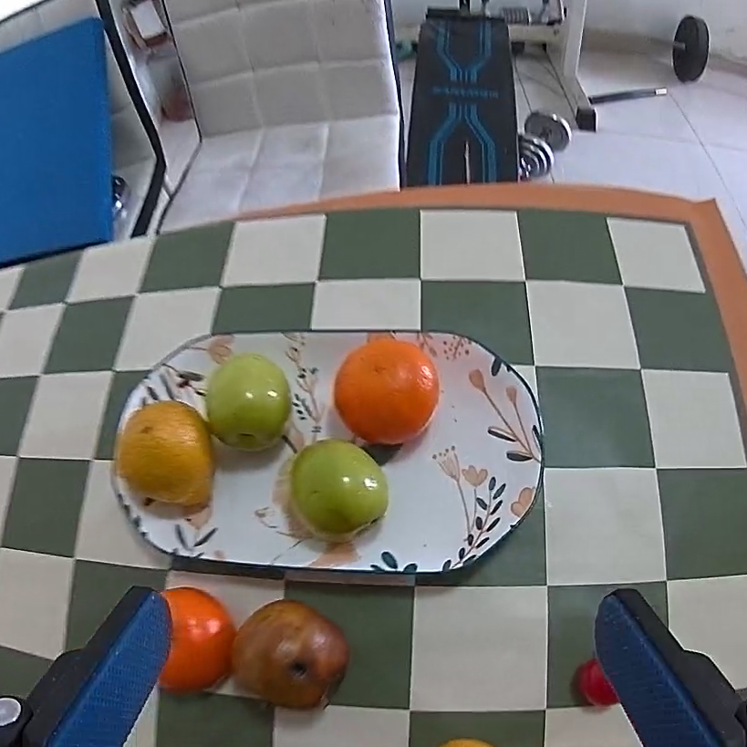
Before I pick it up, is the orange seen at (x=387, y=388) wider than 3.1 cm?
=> Yes.
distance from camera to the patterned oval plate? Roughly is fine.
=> 34 cm.
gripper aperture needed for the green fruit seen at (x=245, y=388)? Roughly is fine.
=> 5 cm.
